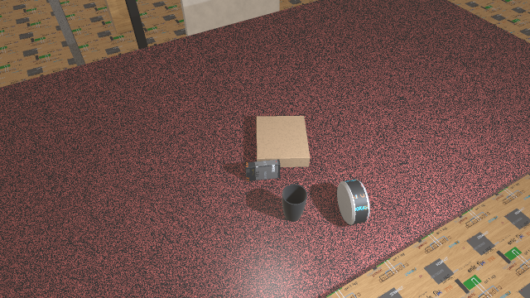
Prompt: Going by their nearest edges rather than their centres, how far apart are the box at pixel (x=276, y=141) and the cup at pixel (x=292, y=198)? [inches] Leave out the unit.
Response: 4.0

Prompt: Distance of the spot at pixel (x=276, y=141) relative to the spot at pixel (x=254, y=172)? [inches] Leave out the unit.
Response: 4.0

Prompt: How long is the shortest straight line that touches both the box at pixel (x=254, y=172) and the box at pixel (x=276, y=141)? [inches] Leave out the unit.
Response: 0.6

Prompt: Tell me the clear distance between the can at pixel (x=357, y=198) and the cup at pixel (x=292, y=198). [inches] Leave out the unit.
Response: 2.8

